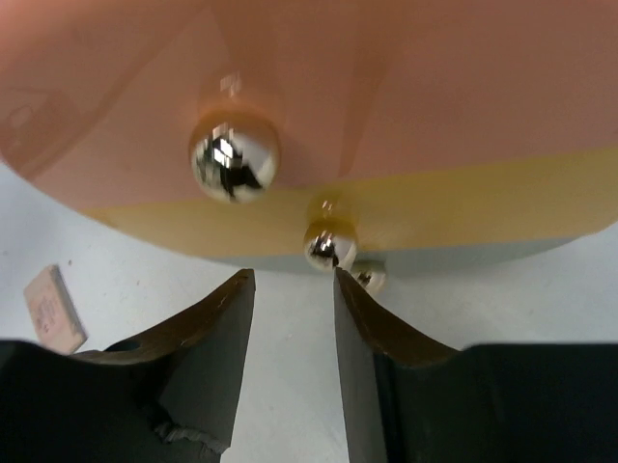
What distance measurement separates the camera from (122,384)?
0.154 feet

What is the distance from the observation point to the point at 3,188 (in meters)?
0.491

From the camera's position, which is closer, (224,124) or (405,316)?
(224,124)

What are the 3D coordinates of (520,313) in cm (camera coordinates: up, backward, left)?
(-4.8, -23.5, -13.3)

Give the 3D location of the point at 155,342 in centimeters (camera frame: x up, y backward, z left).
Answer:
(-2.2, -7.7, 3.1)

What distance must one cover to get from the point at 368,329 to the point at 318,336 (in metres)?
0.200

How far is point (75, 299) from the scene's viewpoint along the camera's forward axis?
1.265 feet

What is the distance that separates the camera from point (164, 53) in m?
0.093

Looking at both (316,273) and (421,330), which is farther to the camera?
(316,273)

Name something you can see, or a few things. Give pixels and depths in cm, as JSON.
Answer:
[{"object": "pinkish palette", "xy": [53, 309], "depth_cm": 38.4}]

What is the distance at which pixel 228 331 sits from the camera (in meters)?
0.102

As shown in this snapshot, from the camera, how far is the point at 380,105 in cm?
10.3

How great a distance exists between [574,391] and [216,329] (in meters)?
0.073

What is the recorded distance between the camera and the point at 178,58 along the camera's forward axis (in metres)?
0.094

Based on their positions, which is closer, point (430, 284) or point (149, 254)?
point (430, 284)

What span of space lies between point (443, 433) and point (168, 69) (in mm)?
99

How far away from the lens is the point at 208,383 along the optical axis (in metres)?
0.082

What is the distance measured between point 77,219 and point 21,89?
35.9 cm
